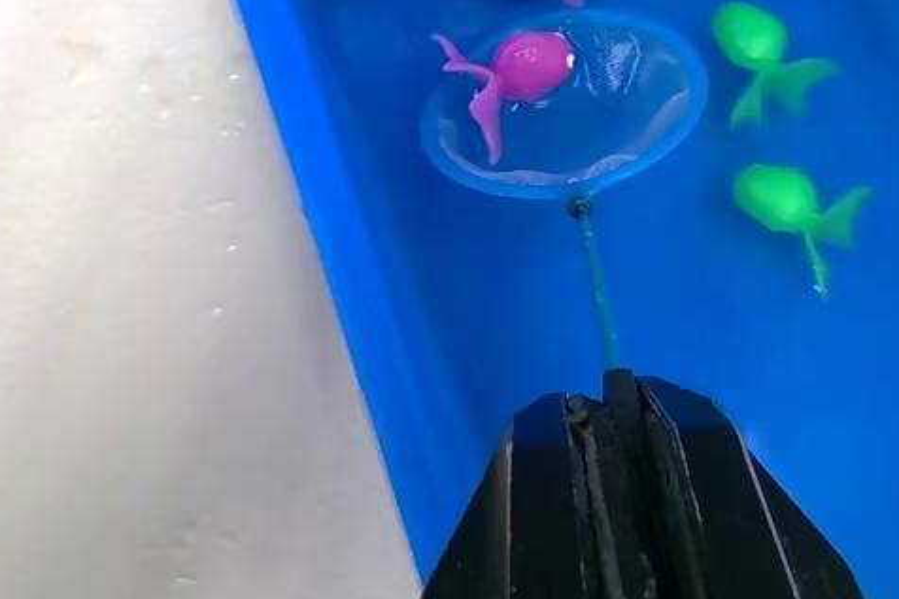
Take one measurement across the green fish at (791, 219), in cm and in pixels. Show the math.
Physical size ≈ 3.3 cm
Edge pixels: (736, 198), (850, 243)
Size in pixels = √((850 - 736)² + (243 - 198)²) = 123 px
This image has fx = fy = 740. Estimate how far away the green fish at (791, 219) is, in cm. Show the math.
Distance from the camera = focal length · physical size / size in pixels = 740 · 3.3 / 123 = 19.9 cm
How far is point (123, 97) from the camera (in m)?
0.224
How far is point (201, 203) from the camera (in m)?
0.216
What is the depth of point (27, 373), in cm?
20.1
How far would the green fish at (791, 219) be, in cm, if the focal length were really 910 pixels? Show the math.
Distance from the camera = focal length · physical size / size in pixels = 910 · 3.3 / 123 = 24.4 cm
